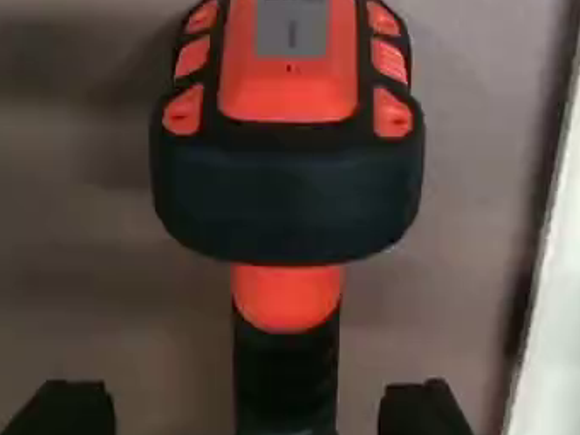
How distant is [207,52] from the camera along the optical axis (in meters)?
0.180

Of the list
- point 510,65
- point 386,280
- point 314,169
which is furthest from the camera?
point 386,280

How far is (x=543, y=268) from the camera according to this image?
0.243 meters

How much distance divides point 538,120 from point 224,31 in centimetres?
11.9

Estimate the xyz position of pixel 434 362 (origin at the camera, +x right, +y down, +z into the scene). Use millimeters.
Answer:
(57, 57, 262)

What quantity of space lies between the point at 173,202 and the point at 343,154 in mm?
42

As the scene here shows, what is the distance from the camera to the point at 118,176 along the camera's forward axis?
0.242m

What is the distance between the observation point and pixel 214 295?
0.255 m

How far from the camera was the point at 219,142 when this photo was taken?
0.487 feet

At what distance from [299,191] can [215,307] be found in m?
0.122

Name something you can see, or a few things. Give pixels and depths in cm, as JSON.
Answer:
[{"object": "barcode scanner", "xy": [289, 118], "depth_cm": 15.2}]

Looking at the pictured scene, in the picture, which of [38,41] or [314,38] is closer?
[314,38]

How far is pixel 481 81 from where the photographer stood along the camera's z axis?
22.9 centimetres

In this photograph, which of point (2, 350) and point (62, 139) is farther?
point (2, 350)

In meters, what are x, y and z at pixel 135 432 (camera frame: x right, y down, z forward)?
(-0.063, 0.088, 0.274)

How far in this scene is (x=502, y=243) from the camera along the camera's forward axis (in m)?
0.247

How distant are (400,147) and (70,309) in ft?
0.537

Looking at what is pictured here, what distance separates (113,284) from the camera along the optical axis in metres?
0.255
